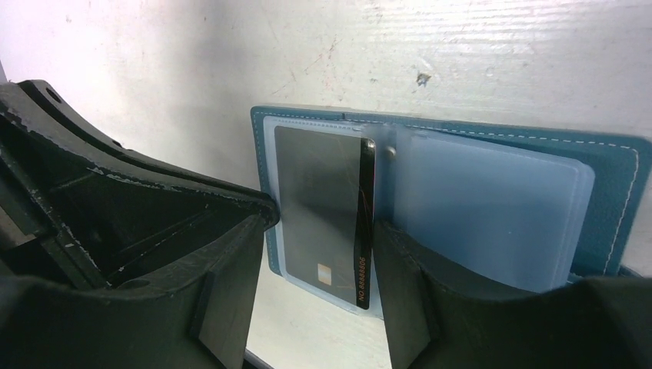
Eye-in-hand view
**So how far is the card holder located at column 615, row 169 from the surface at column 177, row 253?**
16.8 cm

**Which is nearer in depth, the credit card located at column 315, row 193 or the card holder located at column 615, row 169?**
the card holder

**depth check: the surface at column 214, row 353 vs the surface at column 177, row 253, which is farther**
the surface at column 177, row 253

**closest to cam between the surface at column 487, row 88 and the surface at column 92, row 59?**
the surface at column 487, row 88

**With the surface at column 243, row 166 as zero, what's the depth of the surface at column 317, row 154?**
-4.7 cm

